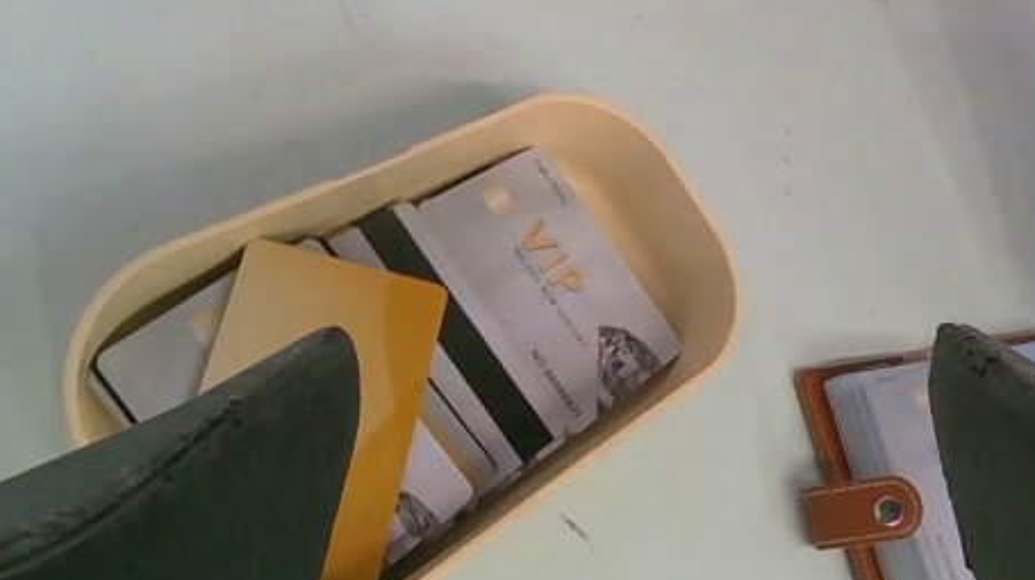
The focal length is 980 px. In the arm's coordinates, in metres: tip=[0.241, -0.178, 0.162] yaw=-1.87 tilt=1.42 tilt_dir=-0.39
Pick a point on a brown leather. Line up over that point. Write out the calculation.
Brown leather: at (858, 515)
Where the gripper would land: (381, 524)
Error right in the picture ≈ 0.162 m
Error up in the picture ≈ 0.023 m
Picture right, in the arm's axes = (cos(yaw), sin(yaw)) = (cos(-1.87), sin(-1.87)) = (-0.295, -0.956)
Picture up, in the arm's axes = (-sin(yaw), cos(yaw)) = (0.956, -0.295)
Move = error right × picture right + error up × picture up = 0.162 × (-0.295, -0.956) + 0.023 × (0.956, -0.295) = (-0.026, -0.162) m
New position = tip + move = (0.241, -0.178) + (-0.026, -0.162) = (0.215, -0.340) m
Distance to move = √((-0.026)² + (-0.162)²) = 0.164 m
Lined up before the move (within 0.02 m)? 0.164 ≥ 0.02, so no
